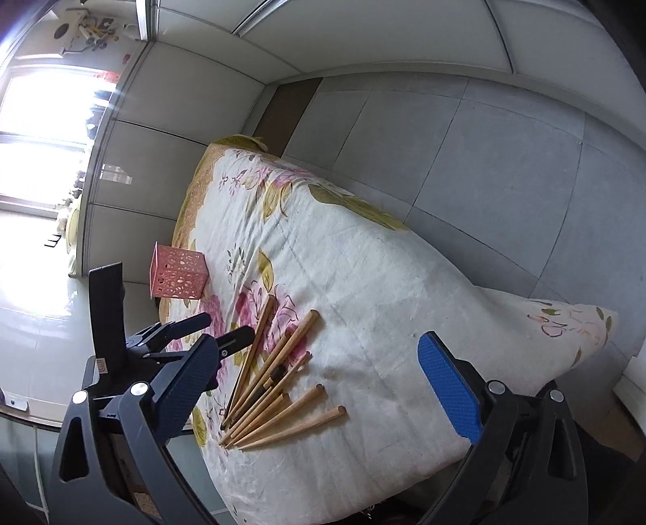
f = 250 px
Where along the depth axis is the holder at (178, 275), counting from the camera? Reply in plain English.
=> By my estimate, the holder at (178, 275) is 38.4 centimeters from the camera.
What's the z-distance of the point at (414, 313) from the camera? Reply in plain English.
=> The point at (414, 313) is at a depth of 14.1 centimeters.
Answer this for the image: the point at (314, 347) closer to the camera than the point at (296, 149)?
=> yes
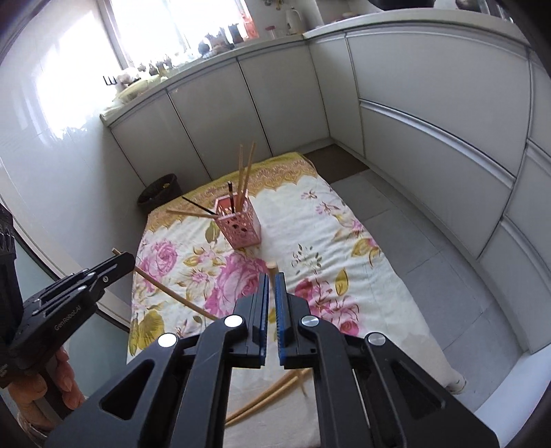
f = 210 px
Where along the depth axis is the pink lattice holder at (239, 228), counting from the camera? Reply in plain English.
=> By my estimate, the pink lattice holder at (239, 228) is 44.3 centimeters from the camera.
What's the z-distance of the point at (194, 143) from the camera? Reply in plain English.
=> The point at (194, 143) is at a depth of 107.7 centimeters.
Answer this for the image: the point at (333, 138) closer to the camera than the point at (367, 180)?
=> no
